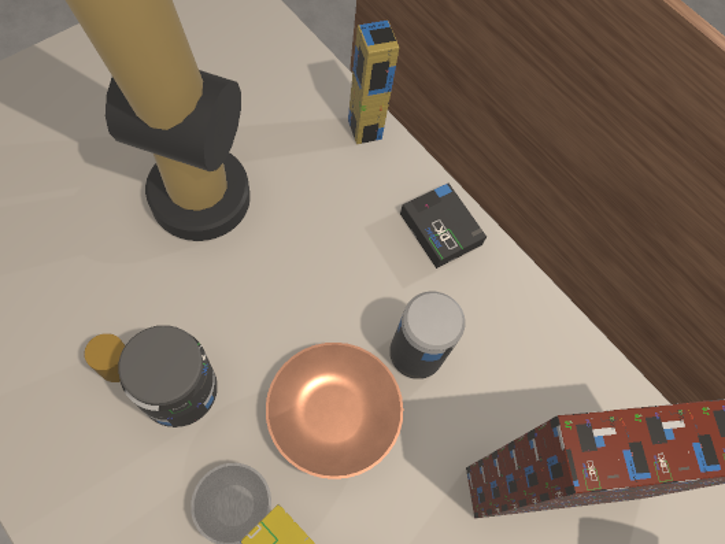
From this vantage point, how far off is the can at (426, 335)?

0.660 m

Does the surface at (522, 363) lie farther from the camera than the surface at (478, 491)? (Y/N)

Y

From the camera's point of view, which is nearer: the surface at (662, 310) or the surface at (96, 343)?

the surface at (96, 343)

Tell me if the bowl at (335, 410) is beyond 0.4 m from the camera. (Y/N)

Y

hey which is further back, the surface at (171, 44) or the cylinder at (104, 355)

the cylinder at (104, 355)

